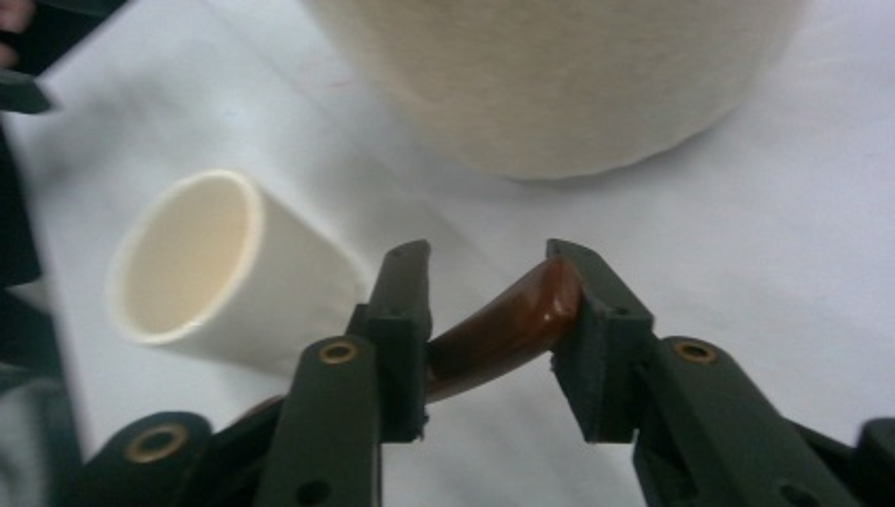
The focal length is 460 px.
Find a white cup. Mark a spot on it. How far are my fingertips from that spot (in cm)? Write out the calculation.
Where the fingertips would meet: pixel (482, 279), depth ≈ 11.2 cm
White cup: pixel (235, 288), depth ≈ 13.6 cm
Forward = object depth − fingertip depth = 13.6 − 11.2 = 2.4 cm
Right of the fingertips ≈ -7.1 cm
Down from the fingertips ≈ 0.4 cm
Total distance = √(forward² + right² + down²) = √(2.4² + (-7.1)² + 0.4²) = 7.5 cm
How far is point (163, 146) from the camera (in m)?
0.31
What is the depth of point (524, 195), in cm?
19.2
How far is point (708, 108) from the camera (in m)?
0.14
